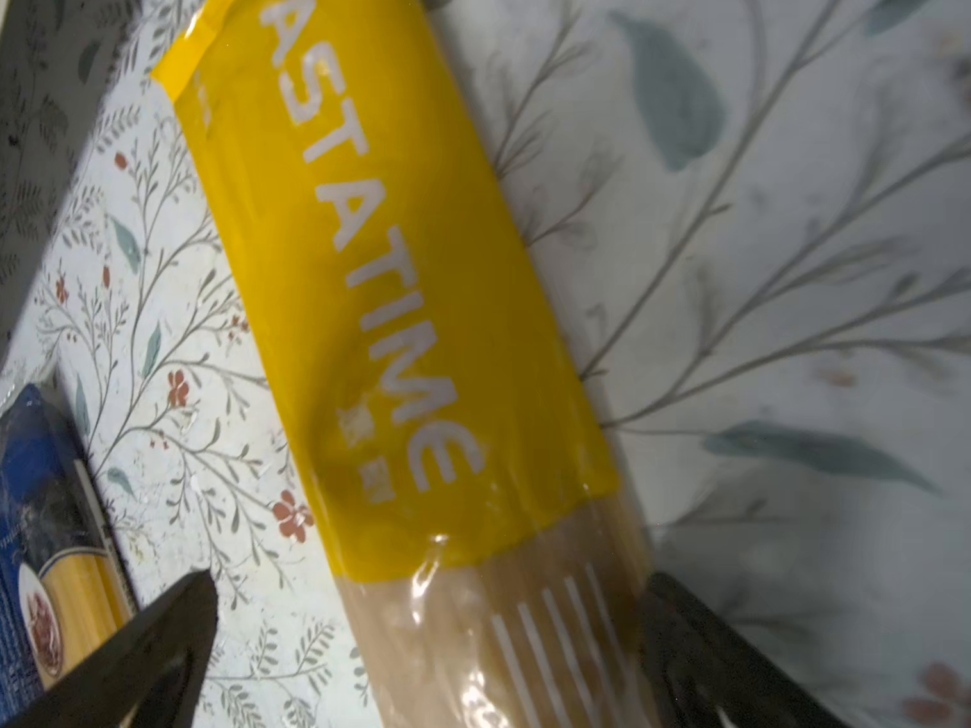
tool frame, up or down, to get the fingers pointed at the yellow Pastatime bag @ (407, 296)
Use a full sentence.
In the tool frame, pointing straight at the yellow Pastatime bag @ (407, 296) requires the gripper to move up.
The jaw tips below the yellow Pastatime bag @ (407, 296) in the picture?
Yes.
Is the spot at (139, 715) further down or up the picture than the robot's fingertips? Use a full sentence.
The spot at (139, 715) is further down in the picture.
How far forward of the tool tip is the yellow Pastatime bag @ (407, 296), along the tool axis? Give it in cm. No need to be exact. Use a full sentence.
In the pointing direction, the distance still to close between the jaws and the yellow Pastatime bag @ (407, 296) is 3 centimeters.
